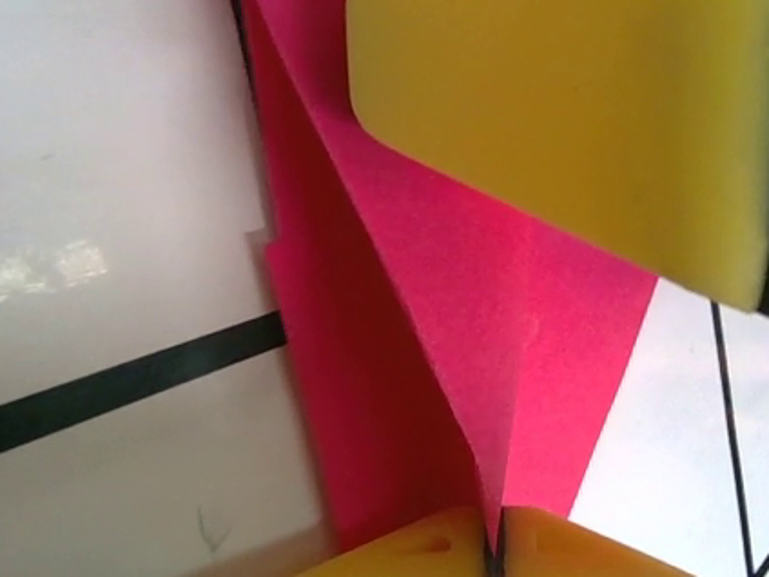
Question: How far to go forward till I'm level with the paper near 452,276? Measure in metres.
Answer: 0.010 m

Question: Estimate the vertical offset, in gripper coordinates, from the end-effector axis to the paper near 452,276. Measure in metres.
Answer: 0.034 m up

